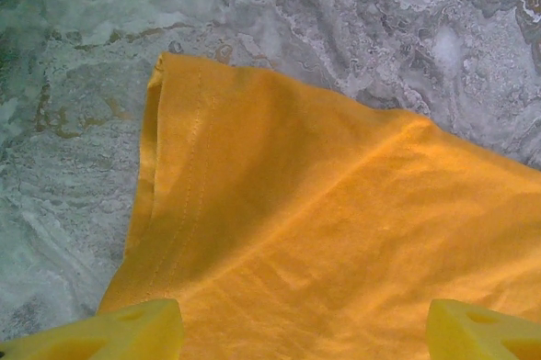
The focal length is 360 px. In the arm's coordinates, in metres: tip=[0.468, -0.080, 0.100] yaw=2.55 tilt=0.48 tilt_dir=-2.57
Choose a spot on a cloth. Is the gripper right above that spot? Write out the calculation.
Cloth: pixel (305, 218)
Where the gripper would land: (270, 258)
Offset right in the image ≈ 0.016 m
Offset up in the image ≈ 0.019 m
Image right, in the arm's axes = (cos(yaw), sin(yaw)) = (cos(2.55), sin(2.55)) = (-0.830, 0.558)
Image up, in the arm's axes = (-sin(yaw), cos(yaw)) = (-0.558, -0.830)
Move = offset right * image right + offset up * image up = 0.016 * (-0.830, 0.558) + 0.019 * (-0.558, -0.830) = (-0.024, -0.007) m
Target = tip + move = (0.468, -0.080) + (-0.024, -0.007) = (0.444, -0.087) m
Length of the move = sqrt((-0.024)^2 + (-0.007)^2) = 0.025 m
Lined up (within 0.02 m)? 0.025 >= 0.02, so no
